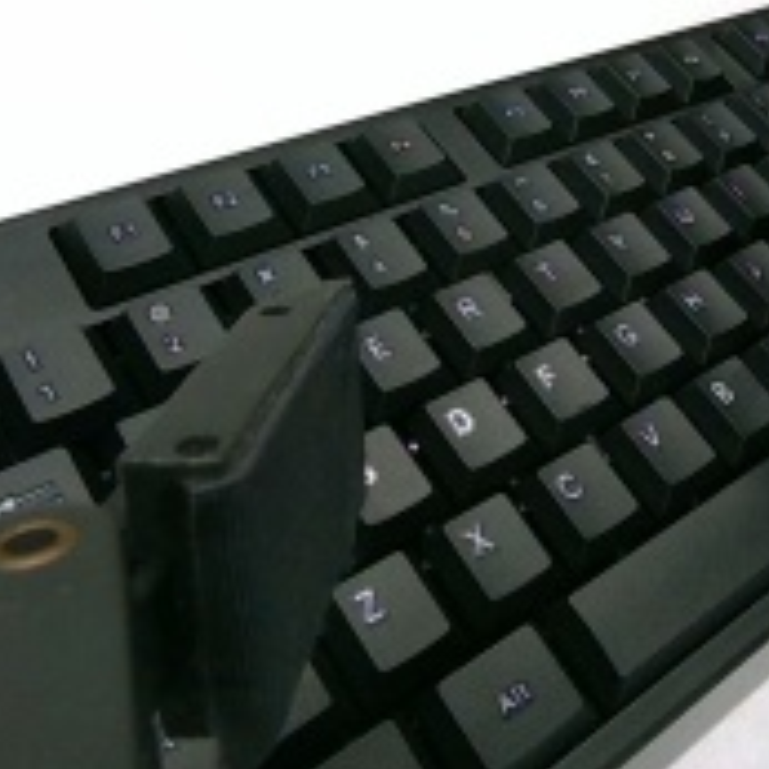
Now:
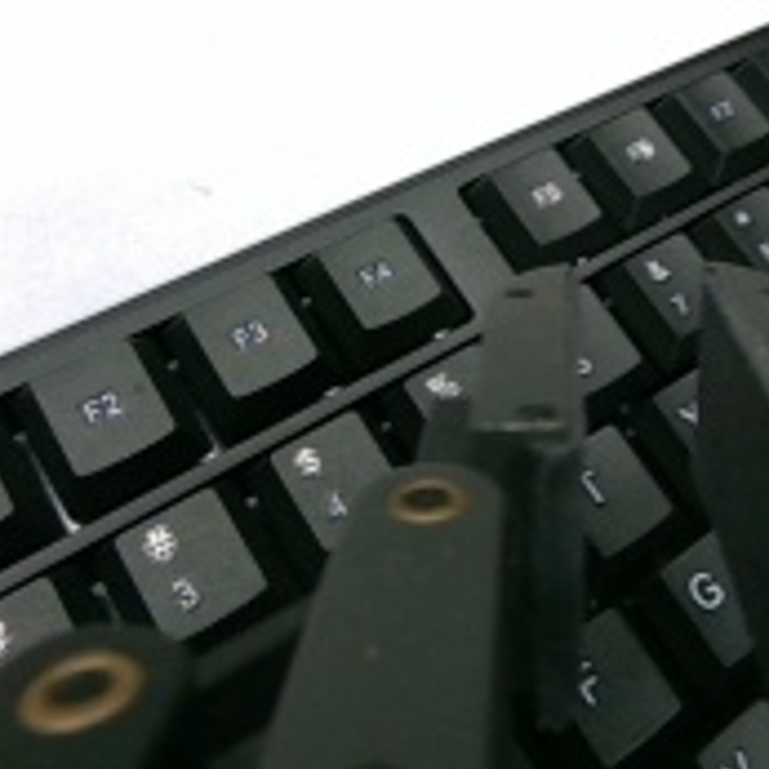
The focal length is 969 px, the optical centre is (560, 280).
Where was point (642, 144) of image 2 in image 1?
[579, 88]
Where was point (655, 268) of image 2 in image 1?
[590, 159]
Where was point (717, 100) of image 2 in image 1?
[632, 68]
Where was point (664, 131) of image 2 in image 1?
[595, 82]
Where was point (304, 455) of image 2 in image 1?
[358, 237]
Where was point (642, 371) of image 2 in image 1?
[582, 215]
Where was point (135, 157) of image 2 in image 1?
[222, 103]
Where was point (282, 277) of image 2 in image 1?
[338, 147]
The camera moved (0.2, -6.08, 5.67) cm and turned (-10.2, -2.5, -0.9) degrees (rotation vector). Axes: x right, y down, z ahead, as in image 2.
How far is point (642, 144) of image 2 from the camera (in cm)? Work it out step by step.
In image 1: (579, 88)
Lens distortion: small
Without the rotation = (579, 88) rotated by (10.2, 2.5, 0.9) degrees = (628, -100)
Parallax in y = -100 − 144 = -244 px
Pixels from centre = -100 − 280 = -380 px
Depth = (focal length × move down − pixels from centre × move ahead) / parallax = (969 × (-6.08) − (-380) × 5.67) / (-244) = (-5891.52 − (-2154.6)) / (-244) = -3736.92 / (-244) = 15.3 cm
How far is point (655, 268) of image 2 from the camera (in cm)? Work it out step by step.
In image 1: (590, 159)
Lens distortion: small
Without the rotation = (590, 159) rotated by (10.2, 2.5, 0.9) degrees = (638, -22)
Parallax in y = -22 − 268 = -290 px
Pixels from centre = -22 − 280 = -302 px
Depth = (focal length × move down − pixels from centre × move ahead) / parallax = (969 × (-6.08) − (-302) × 5.67) / (-290) = (-5891.52 − (-1712.34)) / (-290) = -4179.18 / (-290) = 14.4 cm
